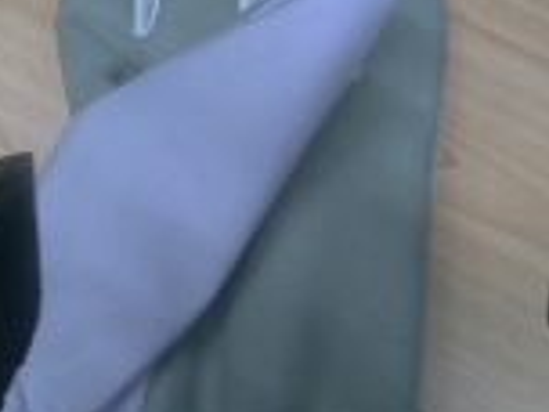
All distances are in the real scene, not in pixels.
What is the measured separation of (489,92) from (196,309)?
0.12 meters

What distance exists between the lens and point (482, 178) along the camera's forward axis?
0.23m

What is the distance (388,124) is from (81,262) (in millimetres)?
89

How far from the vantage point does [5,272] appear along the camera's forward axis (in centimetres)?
8.6

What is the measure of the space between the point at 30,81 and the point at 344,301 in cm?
12.0

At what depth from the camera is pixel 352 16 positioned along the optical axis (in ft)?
0.61

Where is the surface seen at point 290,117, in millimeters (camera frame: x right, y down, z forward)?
(3, -20, 180)

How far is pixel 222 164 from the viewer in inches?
6.96

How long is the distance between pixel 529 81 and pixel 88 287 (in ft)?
0.49

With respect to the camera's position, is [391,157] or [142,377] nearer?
[142,377]

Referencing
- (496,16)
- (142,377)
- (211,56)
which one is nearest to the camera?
(142,377)

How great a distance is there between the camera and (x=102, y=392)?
0.521 ft

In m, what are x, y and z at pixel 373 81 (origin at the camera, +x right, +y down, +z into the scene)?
(0.027, -0.034, 0.217)

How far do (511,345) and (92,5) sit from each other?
0.15 m

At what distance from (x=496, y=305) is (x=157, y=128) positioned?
0.10 metres

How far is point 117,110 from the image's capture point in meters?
0.18

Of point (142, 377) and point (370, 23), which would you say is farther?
point (370, 23)

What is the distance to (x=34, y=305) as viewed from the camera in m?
0.10

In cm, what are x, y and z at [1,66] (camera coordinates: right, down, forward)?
(-8.5, -4.3, 23.6)

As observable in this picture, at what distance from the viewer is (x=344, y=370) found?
0.17 m

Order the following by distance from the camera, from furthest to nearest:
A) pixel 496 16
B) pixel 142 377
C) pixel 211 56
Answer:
1. pixel 496 16
2. pixel 211 56
3. pixel 142 377

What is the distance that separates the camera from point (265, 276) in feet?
0.60
